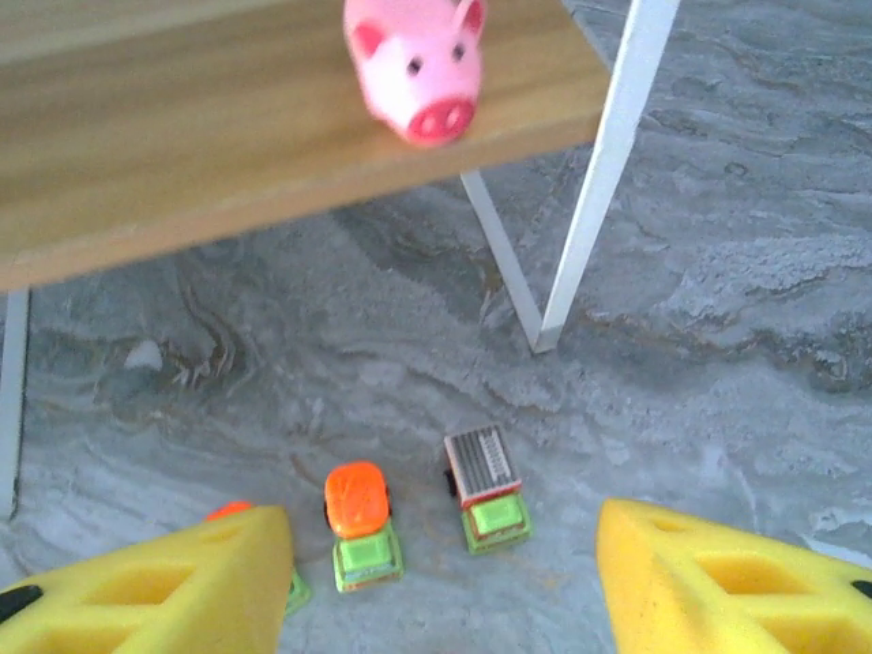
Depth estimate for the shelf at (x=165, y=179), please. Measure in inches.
5.4
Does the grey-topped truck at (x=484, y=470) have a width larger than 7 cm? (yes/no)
No
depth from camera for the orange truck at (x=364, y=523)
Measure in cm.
21.8
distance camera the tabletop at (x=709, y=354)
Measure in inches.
11.1
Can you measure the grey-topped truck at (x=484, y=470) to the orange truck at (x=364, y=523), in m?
0.054
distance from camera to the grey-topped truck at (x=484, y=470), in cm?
22.4
